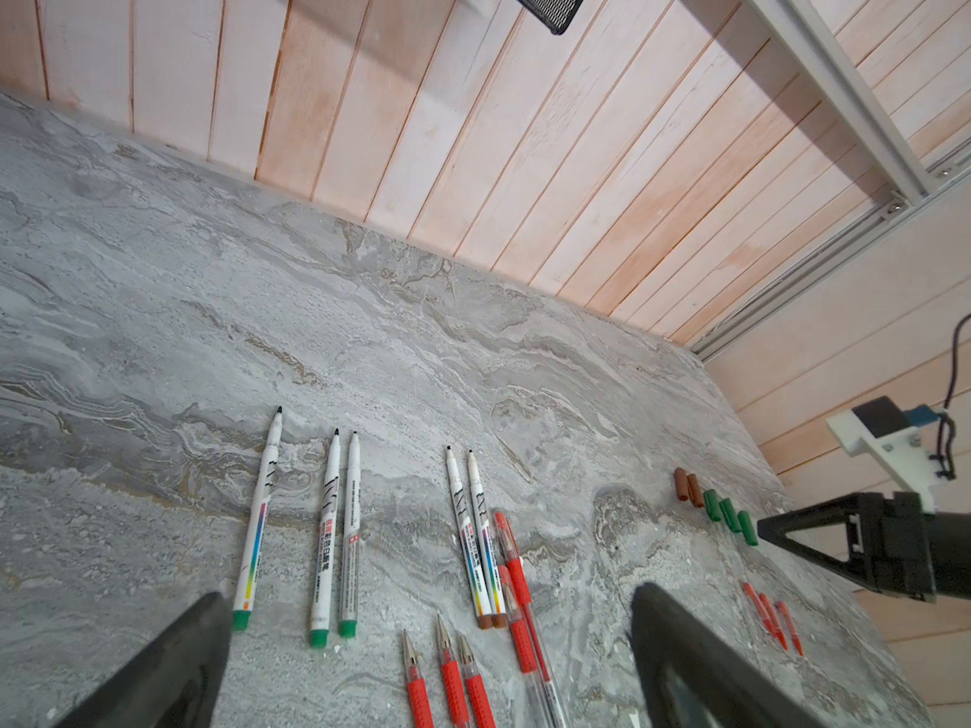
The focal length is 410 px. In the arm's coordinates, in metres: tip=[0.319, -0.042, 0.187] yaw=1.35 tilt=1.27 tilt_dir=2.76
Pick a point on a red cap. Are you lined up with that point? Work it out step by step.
Red cap: at (509, 541)
Where the gripper would land if it went straight down: (276, 703)
Error right in the picture ≈ 0.155 m
Error up in the picture ≈ 0.104 m
Picture right, in the arm's axes = (cos(yaw), sin(yaw)) = (cos(1.35), sin(1.35)) = (0.219, 0.976)
Picture up, in the arm's axes = (-sin(yaw), cos(yaw)) = (-0.976, 0.219)
Move = error right × picture right + error up × picture up = 0.155 × (0.219, 0.976) + 0.104 × (-0.976, 0.219) = (-0.068, 0.174) m
New position = tip + move = (0.319, -0.042) + (-0.068, 0.174) = (0.251, 0.132) m
Distance to move = √((-0.068)² + 0.174²) = 0.187 m
Lined up (within 0.02 m)? 0.187 ≥ 0.02, so no
